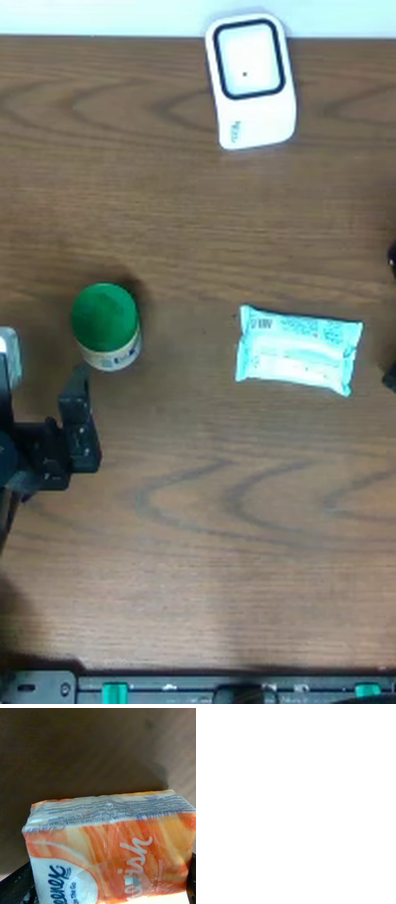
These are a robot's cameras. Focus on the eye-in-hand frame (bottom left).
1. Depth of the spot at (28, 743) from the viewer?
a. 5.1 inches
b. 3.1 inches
b.
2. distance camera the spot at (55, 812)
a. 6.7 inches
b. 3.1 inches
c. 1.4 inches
b.
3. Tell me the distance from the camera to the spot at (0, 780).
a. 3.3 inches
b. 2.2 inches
a.
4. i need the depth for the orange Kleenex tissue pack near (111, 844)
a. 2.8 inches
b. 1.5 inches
a.
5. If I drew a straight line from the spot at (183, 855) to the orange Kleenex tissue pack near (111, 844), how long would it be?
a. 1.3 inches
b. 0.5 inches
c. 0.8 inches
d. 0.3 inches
a.
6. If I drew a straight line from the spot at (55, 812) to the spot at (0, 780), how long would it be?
1.2 inches
